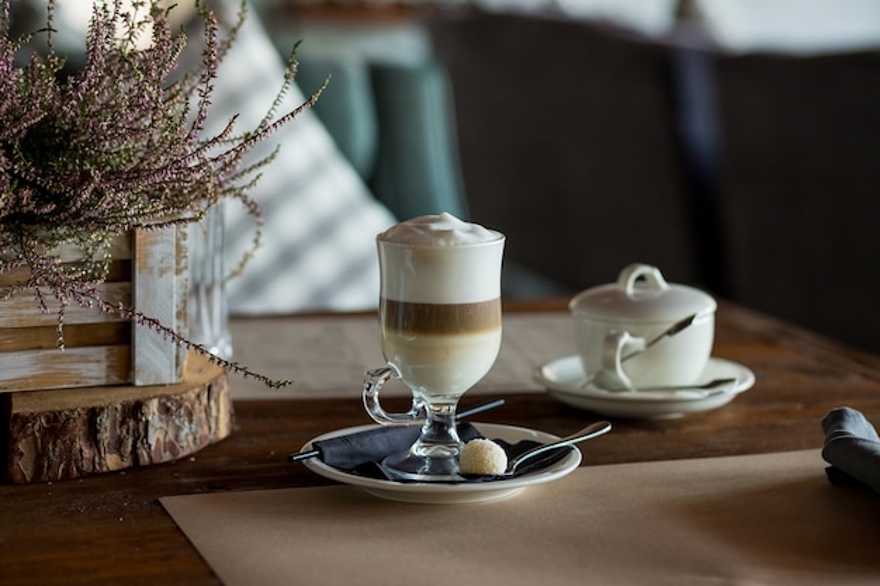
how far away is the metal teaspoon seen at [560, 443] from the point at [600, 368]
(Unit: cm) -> Roughly 19 cm.
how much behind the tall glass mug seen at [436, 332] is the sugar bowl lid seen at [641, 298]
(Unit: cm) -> Roughly 21 cm.
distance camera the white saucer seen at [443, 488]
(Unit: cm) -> Roughly 106 cm.
